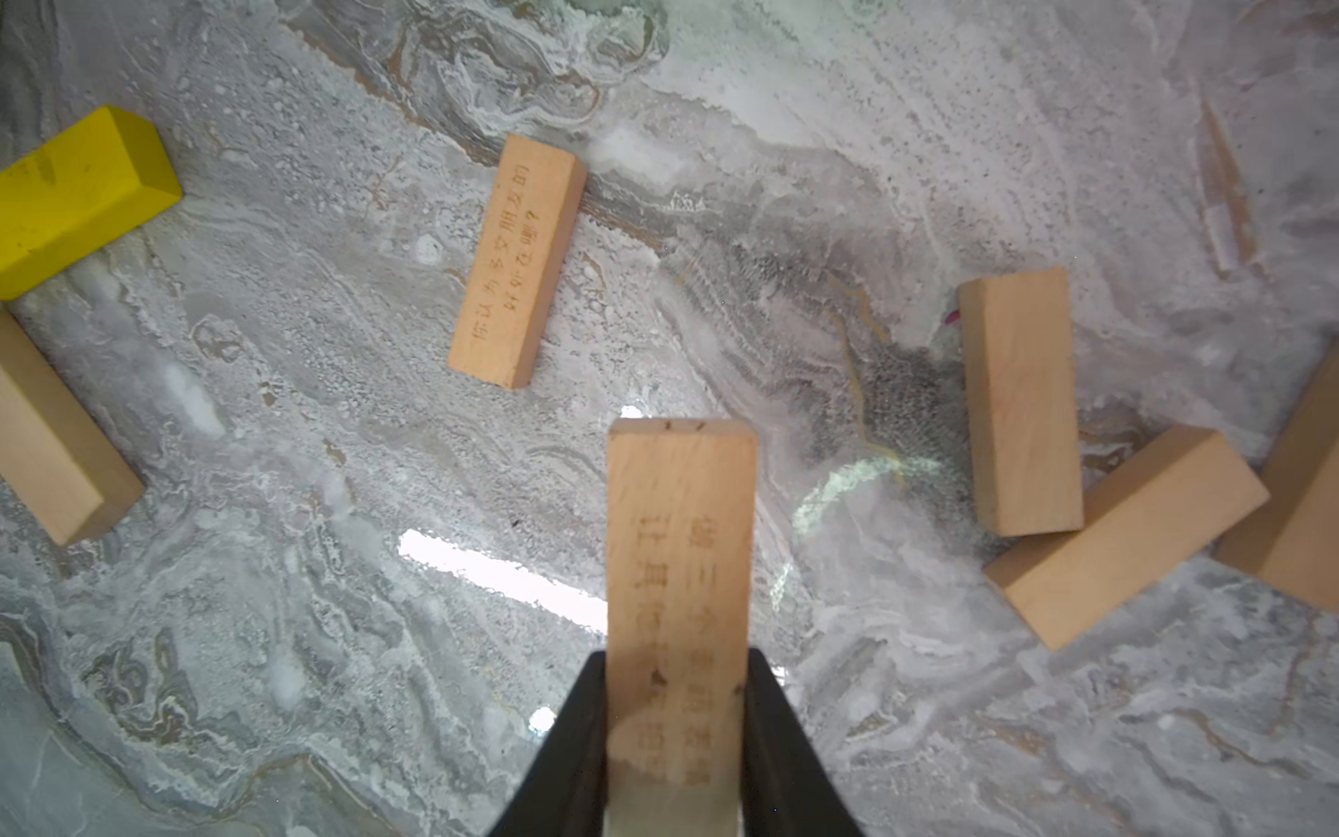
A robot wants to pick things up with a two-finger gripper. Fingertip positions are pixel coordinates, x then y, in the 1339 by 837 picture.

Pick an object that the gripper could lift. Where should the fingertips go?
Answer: [[462, 248], [586, 294]]

